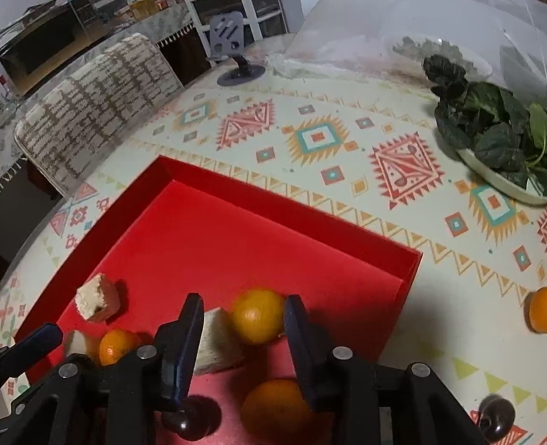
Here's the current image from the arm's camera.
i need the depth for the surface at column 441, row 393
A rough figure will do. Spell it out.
Five centimetres.

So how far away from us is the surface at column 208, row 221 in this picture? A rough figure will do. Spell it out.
Twenty-two centimetres.

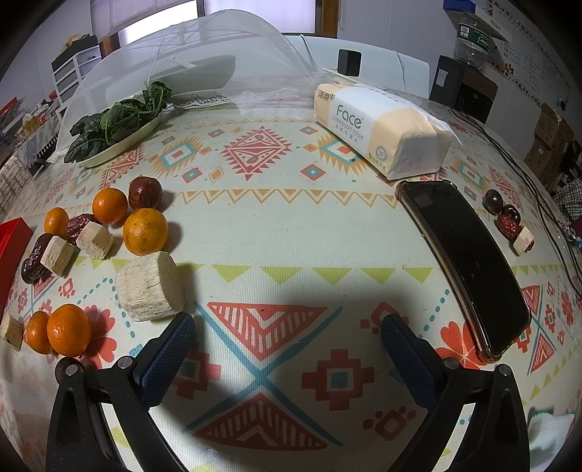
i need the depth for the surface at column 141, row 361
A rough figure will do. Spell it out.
Six centimetres.

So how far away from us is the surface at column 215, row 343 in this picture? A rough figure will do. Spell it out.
Eleven centimetres.

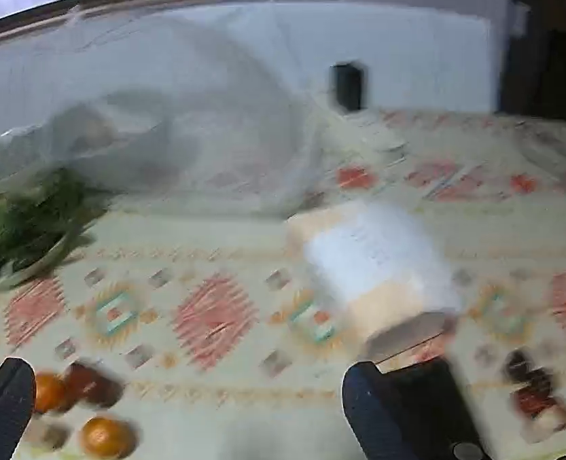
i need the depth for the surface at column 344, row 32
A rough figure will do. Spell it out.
Eighty-one centimetres.

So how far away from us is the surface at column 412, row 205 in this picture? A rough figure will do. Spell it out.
Forty-seven centimetres.

